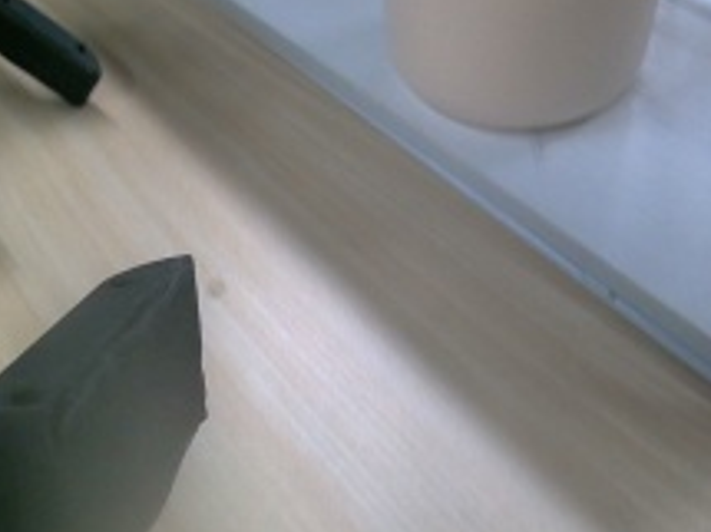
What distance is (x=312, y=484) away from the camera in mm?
176

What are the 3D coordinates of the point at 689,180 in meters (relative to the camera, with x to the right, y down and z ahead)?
(0.098, -0.025, 0.204)

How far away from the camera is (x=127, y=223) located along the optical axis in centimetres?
23.4

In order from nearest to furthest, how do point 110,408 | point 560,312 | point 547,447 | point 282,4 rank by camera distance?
point 110,408 → point 547,447 → point 560,312 → point 282,4

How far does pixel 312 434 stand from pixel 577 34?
130 mm

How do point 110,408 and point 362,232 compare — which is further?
point 362,232

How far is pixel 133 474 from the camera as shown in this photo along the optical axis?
8.1 centimetres

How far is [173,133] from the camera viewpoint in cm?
25.9

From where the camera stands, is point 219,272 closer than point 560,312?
No

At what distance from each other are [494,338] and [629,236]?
4.7cm

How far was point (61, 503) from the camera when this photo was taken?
0.07m

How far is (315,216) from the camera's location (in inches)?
9.02

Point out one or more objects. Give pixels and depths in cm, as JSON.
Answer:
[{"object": "wooden table", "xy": [256, 513], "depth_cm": 17.3}]

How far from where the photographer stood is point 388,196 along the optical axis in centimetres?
23.1

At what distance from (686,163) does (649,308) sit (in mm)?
53

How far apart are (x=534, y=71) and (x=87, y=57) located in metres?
0.15

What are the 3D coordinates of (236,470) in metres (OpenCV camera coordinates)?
(-0.029, 0.050, 0.181)

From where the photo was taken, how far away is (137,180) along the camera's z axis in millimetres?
246
